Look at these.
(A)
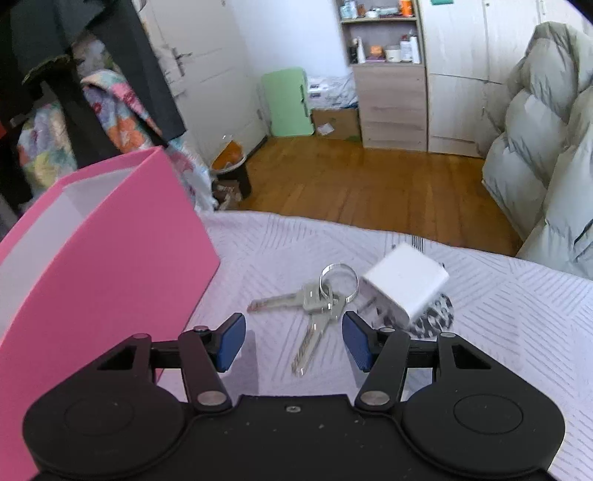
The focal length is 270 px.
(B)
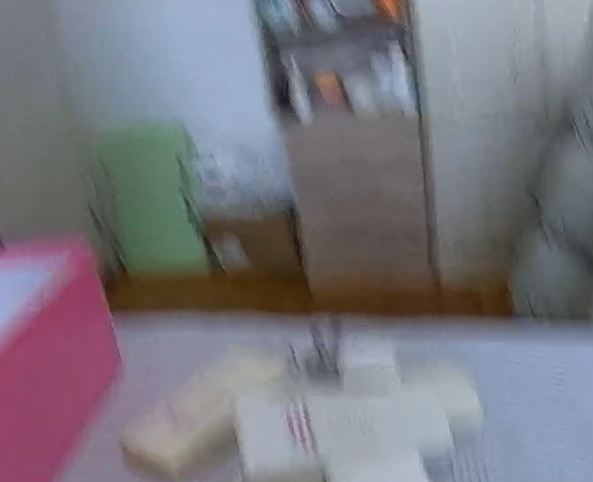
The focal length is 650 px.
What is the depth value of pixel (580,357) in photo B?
I'd estimate 45.7 cm.
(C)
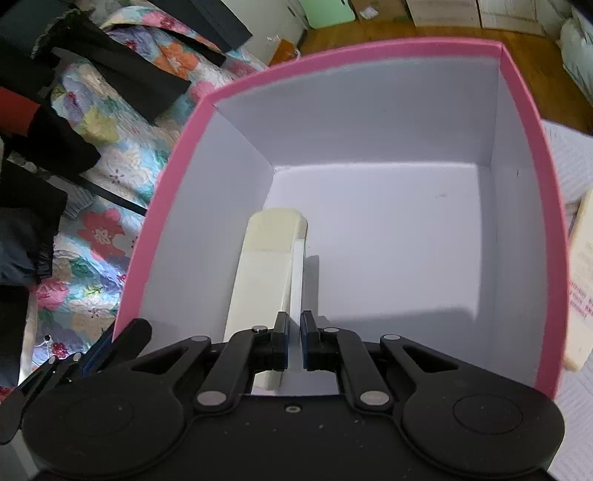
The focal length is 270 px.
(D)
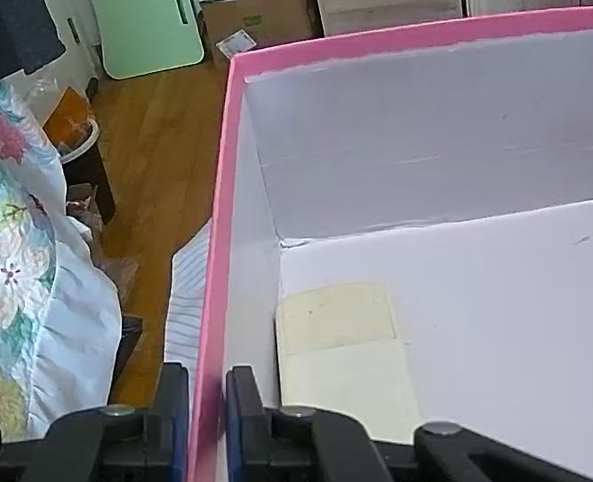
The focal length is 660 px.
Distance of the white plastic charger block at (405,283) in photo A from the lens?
15.3 cm.
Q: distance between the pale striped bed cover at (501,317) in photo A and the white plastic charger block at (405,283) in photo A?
Somewhere around 7.3 cm.
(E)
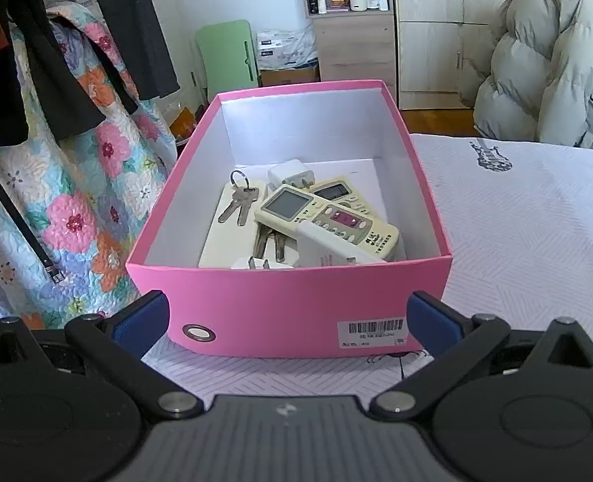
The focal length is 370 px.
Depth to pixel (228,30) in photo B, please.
It's roughly 236.4 cm from the lens.
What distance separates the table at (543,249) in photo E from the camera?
About 32.7 cm.
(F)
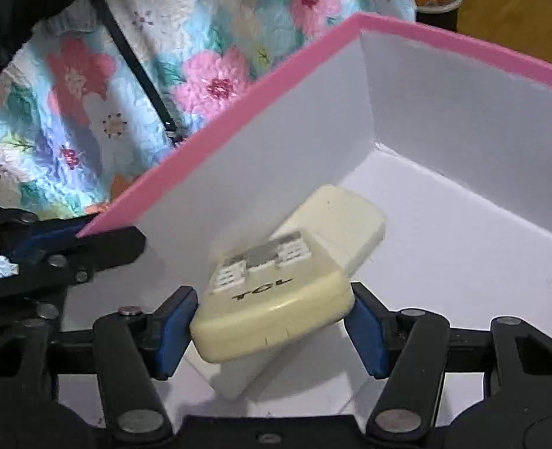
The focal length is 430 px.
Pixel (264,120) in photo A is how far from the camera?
Somewhere near 221.4 cm.
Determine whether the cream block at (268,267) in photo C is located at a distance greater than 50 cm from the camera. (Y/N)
N
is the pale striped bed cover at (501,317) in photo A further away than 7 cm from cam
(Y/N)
Y
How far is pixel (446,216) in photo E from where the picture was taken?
Somewhere near 38.5 cm.
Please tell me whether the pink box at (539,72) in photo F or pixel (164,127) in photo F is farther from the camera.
Probably pixel (164,127) in photo F.
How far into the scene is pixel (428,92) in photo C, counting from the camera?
12.5 cm, roughly.
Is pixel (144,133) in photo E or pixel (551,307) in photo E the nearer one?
Should be pixel (551,307) in photo E.
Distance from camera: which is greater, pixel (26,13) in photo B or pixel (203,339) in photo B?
Pixel (26,13) in photo B is further away.
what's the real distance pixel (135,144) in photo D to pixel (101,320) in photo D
Estimated: 99.8 cm.
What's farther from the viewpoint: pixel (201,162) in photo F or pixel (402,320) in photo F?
Pixel (201,162) in photo F, it's more distant.
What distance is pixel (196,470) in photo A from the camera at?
About 3.6 cm from the camera.
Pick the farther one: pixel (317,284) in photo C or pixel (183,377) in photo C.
Pixel (317,284) in photo C is farther.
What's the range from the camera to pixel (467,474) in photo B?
Close to 35.5 cm.
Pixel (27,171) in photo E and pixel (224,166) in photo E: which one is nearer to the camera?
Pixel (224,166) in photo E is nearer the lens.
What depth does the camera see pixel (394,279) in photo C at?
Estimated at 18.2 cm.
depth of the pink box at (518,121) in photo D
Approximately 30.7 cm.
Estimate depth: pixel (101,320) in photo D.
Depth: 111.0 cm.
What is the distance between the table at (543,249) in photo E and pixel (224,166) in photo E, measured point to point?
Just about 38.4 cm.
